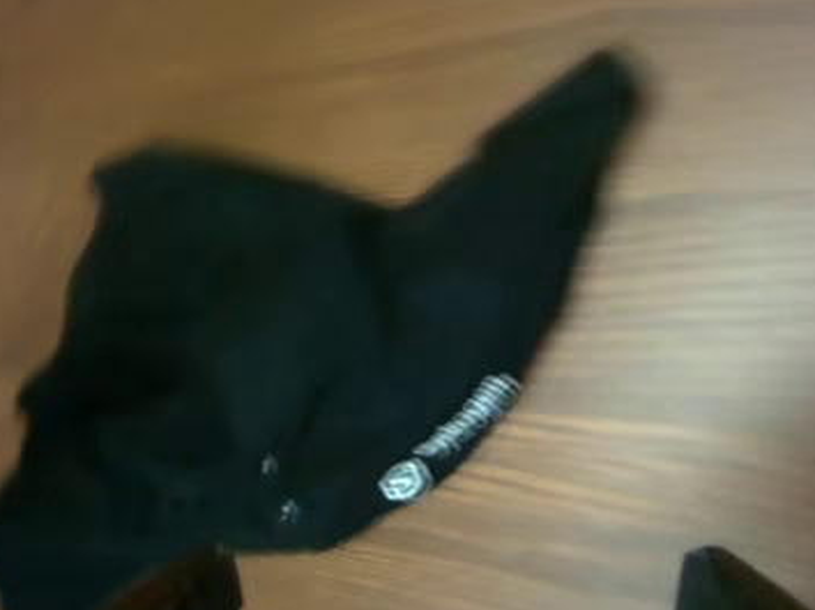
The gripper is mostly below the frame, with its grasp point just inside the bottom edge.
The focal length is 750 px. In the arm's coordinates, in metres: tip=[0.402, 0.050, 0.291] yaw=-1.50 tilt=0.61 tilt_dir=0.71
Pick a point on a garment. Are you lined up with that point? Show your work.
Garment: at (307, 325)
Where the gripper would land, going straight down: (695, 409)
Offset right in the picture ≈ -0.223 m
Offset up in the picture ≈ 0.044 m
Picture right, in the arm's axes = (cos(yaw), sin(yaw)) = (cos(-1.50), sin(-1.50)) = (0.071, -0.997)
Picture up, in the arm's axes = (-sin(yaw), cos(yaw)) = (0.997, 0.071)
Move = offset right × picture right + offset up × picture up = -0.223 × (0.071, -0.997) + 0.044 × (0.997, 0.071) = (0.028, 0.225) m
Target = tip + move = (0.402, 0.050) + (0.028, 0.225) = (0.430, 0.275) m
Distance to move = √(0.028² + 0.225²) = 0.227 m
Lined up (within 0.02 m)? 0.227 ≥ 0.02, so no
